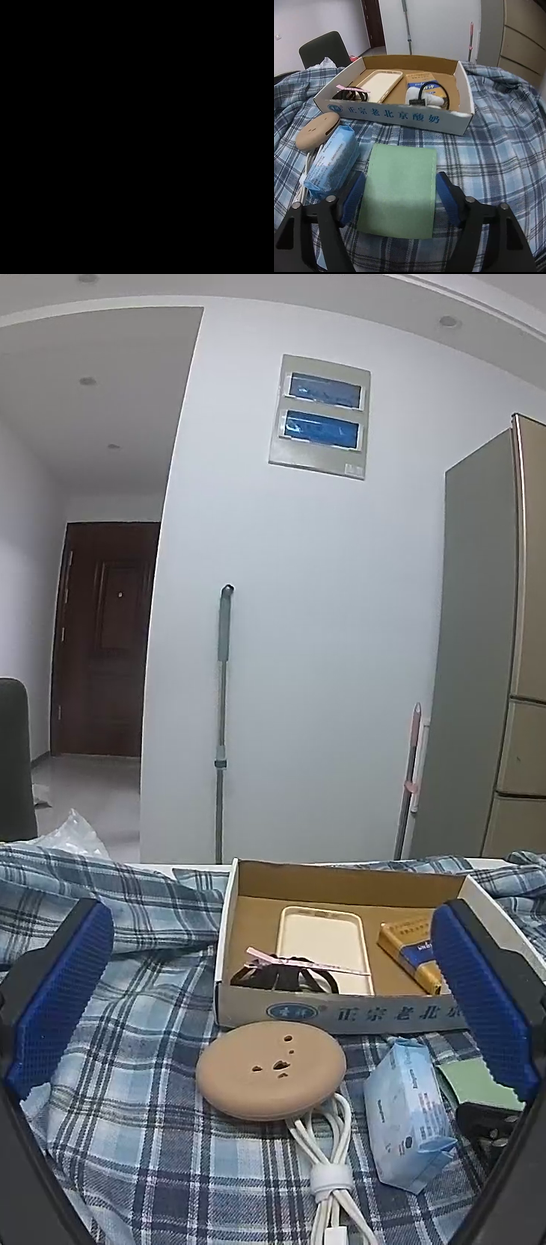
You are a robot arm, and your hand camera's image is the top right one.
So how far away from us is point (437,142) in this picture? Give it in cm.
Roughly 16 cm.
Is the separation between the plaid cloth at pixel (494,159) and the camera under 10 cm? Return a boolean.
False
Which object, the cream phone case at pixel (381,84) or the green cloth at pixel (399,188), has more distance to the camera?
The cream phone case.
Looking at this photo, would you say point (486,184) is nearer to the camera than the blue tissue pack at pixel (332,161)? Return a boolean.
False
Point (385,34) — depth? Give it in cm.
Roughly 95 cm.
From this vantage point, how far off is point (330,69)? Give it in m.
Roughly 0.25 m.
